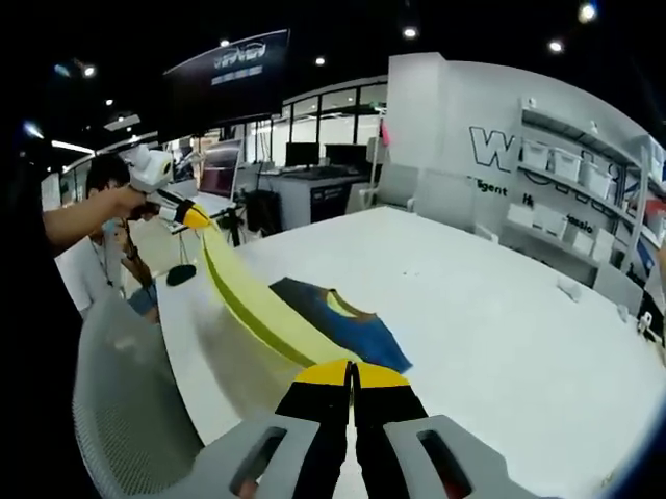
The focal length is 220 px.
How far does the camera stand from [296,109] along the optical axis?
4.268m

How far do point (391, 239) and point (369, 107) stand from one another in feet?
11.432

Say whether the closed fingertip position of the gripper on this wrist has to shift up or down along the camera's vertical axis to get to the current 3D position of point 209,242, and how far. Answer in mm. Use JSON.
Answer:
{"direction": "up", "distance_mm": 82}

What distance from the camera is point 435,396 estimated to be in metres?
0.271

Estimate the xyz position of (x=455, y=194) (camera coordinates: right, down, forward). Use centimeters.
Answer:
(81.2, -47.9, 142.7)

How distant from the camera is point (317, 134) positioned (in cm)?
407.0

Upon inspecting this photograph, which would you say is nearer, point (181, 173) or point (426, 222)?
point (426, 222)

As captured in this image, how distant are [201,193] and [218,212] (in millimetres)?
315

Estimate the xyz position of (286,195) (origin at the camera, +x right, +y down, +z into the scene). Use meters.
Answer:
(-0.692, -0.759, 2.473)

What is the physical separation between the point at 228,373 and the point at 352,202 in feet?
7.960

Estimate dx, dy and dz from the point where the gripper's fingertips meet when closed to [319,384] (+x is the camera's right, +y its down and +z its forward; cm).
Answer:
(-2.2, -0.3, -4.6)

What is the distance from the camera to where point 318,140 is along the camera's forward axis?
13.514ft

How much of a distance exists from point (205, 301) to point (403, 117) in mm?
2783

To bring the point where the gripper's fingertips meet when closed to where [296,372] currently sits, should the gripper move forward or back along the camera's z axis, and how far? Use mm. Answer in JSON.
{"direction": "forward", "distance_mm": 181}

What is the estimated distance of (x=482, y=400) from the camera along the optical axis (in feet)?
0.817

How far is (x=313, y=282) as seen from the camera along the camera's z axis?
1.766ft

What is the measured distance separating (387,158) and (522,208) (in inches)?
67.65

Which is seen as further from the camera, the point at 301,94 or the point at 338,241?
the point at 301,94

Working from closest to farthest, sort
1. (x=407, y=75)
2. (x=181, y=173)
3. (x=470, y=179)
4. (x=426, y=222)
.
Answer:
(x=426, y=222) < (x=470, y=179) < (x=407, y=75) < (x=181, y=173)

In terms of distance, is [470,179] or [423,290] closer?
[423,290]

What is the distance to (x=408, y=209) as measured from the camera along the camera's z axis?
2085mm

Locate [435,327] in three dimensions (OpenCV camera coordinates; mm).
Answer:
(186, 140, 410)

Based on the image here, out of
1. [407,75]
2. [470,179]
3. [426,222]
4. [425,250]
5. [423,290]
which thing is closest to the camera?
[423,290]

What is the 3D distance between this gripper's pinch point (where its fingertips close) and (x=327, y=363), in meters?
0.035

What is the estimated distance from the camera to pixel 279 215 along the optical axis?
268.3 centimetres

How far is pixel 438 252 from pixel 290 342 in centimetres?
69.8

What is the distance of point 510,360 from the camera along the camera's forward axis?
0.312 meters
